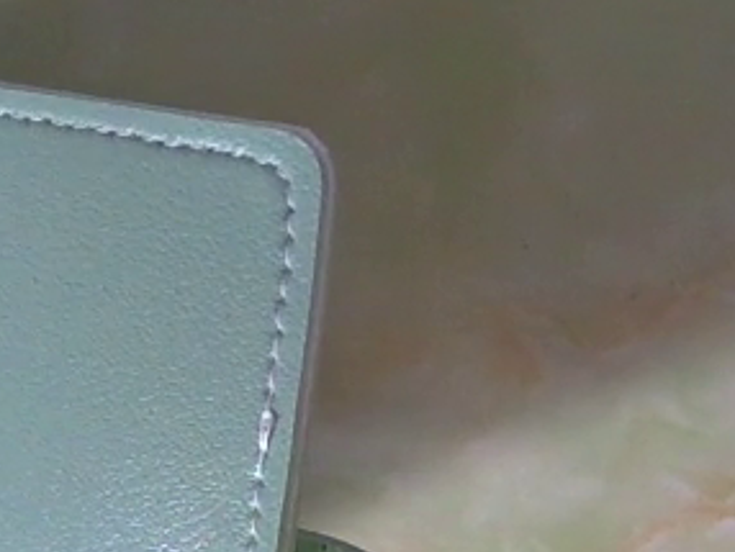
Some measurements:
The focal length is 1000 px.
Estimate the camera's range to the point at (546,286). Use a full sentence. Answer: Relative to the camera, the point at (546,286) sits at a depth of 13.4 cm.
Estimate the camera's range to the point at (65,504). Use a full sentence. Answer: Relative to the camera, the point at (65,504) sits at a depth of 11.6 cm.
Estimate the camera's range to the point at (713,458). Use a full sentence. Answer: Relative to the camera, the point at (713,458) sits at a depth of 13.7 cm.
